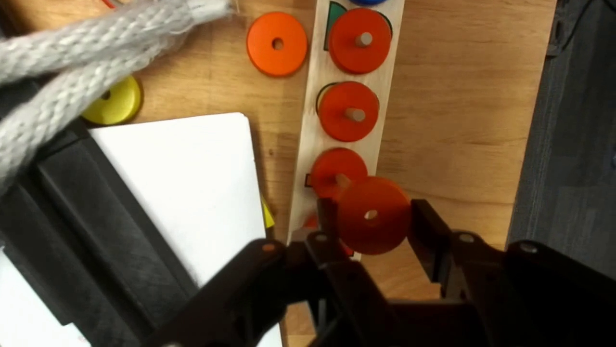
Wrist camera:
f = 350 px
the wooden peg board at (315, 143) distance from viewpoint:
22.5 cm.
farther-by point (83, 275) vs point (93, 33):
3.5 cm.
front-most of point (592, 237), point (408, 223):
Point (408, 223).
point (400, 85) depth from viewpoint:
23.7 cm.
